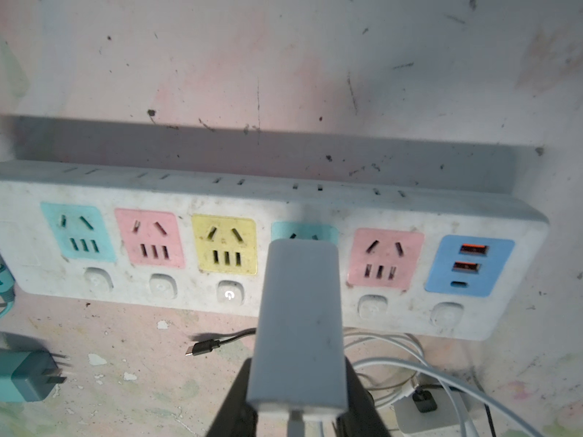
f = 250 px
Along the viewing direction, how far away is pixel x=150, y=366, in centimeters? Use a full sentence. The camera sees pixel x=150, y=366 at a depth of 23.7 cm.
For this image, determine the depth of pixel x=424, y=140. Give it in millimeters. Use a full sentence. Seen from the camera, pixel x=424, y=140 lies at a depth of 132 mm.
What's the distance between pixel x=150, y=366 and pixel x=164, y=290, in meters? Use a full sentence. The direct distance between pixel x=150, y=366 and pixel x=164, y=290 works out to 0.145 m.
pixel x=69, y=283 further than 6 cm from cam yep
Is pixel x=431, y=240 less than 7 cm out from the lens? nope
